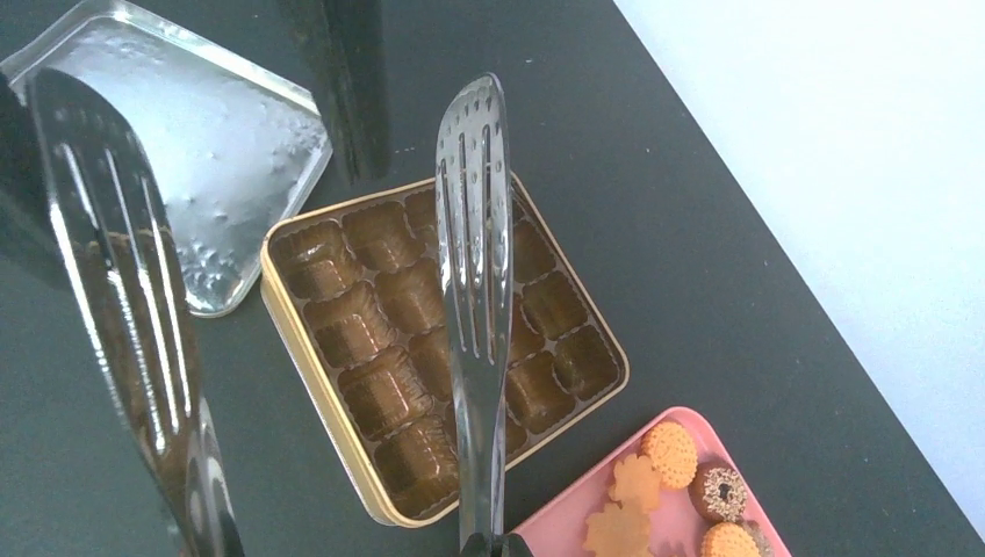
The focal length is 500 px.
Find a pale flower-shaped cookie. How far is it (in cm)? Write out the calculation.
Location: (638, 476)
Edge pixels: (633, 500), (643, 456)
Span in pixels = sqrt((643 - 633)**2 + (500 - 456)**2) = 45 px
Actual span ~ 3.1 cm
Distance = focal length * actual span / span in pixels = 500 * 3.1 / 45 = 34.4 cm
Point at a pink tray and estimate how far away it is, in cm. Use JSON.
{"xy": [552, 530], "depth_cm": 32.2}
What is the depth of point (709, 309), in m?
0.467
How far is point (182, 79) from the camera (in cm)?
34.5
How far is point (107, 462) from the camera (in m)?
0.250
